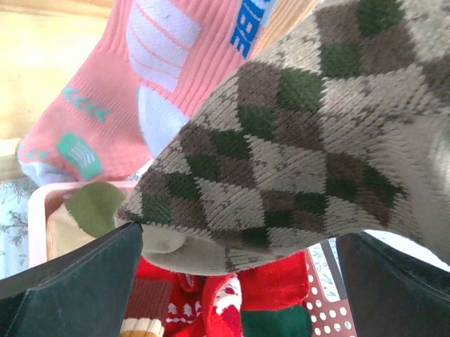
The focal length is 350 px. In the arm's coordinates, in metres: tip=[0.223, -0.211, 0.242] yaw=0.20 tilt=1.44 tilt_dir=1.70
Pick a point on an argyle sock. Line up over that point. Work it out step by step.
Argyle sock: pixel (336, 155)
Going straight down, the gripper lands at: (240, 230)
Gap right in the image ≈ -0.009 m, after correcting for the viewing angle (in raw pixels, the point is right of the landing spot)
Gap up in the image ≈ -0.008 m, after correcting for the viewing angle (in raw pixels, the point is above the landing spot)
Image right, in the arm's axes = (cos(yaw), sin(yaw)) = (cos(0.20), sin(0.20)) = (0.980, 0.199)
Image up, in the arm's axes = (-sin(yaw), cos(yaw)) = (-0.199, 0.980)
Move = gap right × image right + gap up × image up = -0.009 × (0.980, 0.199) + (-0.008) × (-0.199, 0.980) = (-0.007, -0.010) m
New position = tip + move = (0.223, -0.211) + (-0.007, -0.010) = (0.216, -0.221) m
Length of the move = √((-0.007)² + (-0.010)²) = 0.012 m
Lined up to begin with (within 0.02 m)? 0.012 < 0.02, so yes
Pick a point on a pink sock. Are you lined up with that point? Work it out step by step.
Pink sock: pixel (164, 57)
Going straight down, the gripper lands at: (240, 230)
Gap right in the image ≈ -0.043 m
Gap up in the image ≈ 0.101 m
Image right, in the arm's axes = (cos(yaw), sin(yaw)) = (cos(0.20), sin(0.20)) = (0.980, 0.199)
Image up, in the arm's axes = (-sin(yaw), cos(yaw)) = (-0.199, 0.980)
Move = gap right × image right + gap up × image up = -0.043 × (0.980, 0.199) + 0.101 × (-0.199, 0.980) = (-0.062, 0.090) m
New position = tip + move = (0.223, -0.211) + (-0.062, 0.090) = (0.161, -0.121) m
Length of the move = √((-0.062)² + 0.090²) = 0.109 m
Lined up (within 0.02 m)? 0.109 ≥ 0.02, so no
